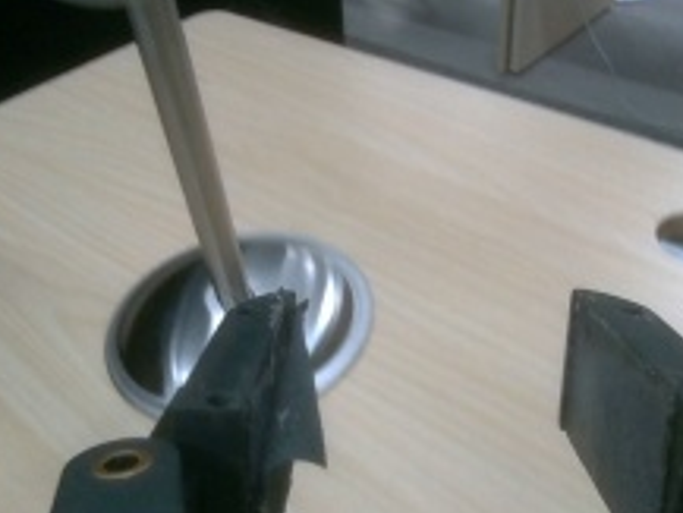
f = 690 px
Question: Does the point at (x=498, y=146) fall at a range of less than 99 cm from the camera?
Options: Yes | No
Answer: Yes

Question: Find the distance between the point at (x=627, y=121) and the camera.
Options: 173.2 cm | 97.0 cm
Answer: 173.2 cm

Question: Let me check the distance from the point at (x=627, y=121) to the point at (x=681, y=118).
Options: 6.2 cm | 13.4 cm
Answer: 13.4 cm

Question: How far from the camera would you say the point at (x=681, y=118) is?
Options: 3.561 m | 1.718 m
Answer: 1.718 m

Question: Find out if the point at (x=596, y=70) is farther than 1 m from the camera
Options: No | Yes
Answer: Yes

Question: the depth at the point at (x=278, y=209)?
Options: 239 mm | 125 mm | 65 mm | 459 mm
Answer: 459 mm

